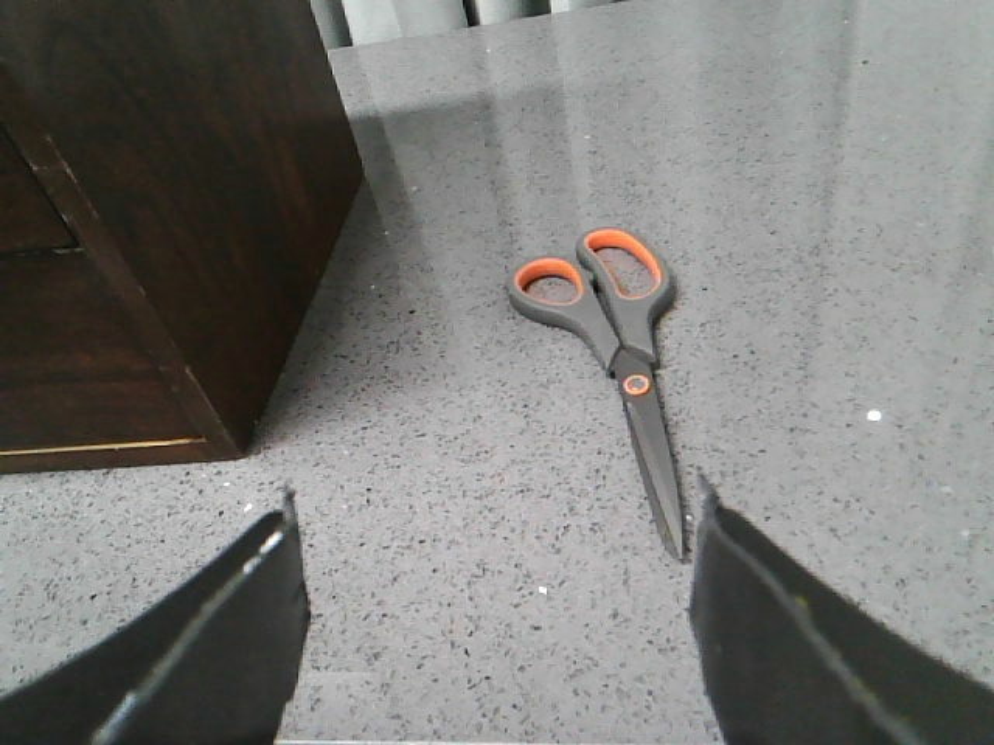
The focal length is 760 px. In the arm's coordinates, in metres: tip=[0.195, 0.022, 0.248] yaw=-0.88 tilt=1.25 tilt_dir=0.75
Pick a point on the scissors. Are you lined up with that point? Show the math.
Scissors: at (614, 349)
Going straight down, the gripper lands: below the image
Error right in the image ≈ 0.028 m
Error up in the image ≈ 0.192 m
Image right, in the arm's axes = (cos(yaw), sin(yaw)) = (cos(-0.88), sin(-0.88)) = (0.637, -0.771)
Image up, in the arm's axes = (-sin(yaw), cos(yaw)) = (0.771, 0.637)
Move = error right * image right + error up * image up = 0.028 * (0.637, -0.771) + 0.192 * (0.771, 0.637) = (0.166, 0.101) m
New position = tip + move = (0.195, 0.022) + (0.166, 0.101) = (0.361, 0.123) m
Distance to move = sqrt(0.166^2 + 0.101^2) = 0.194 m
Lined up (within 0.02 m)? 0.194 >= 0.02, so no
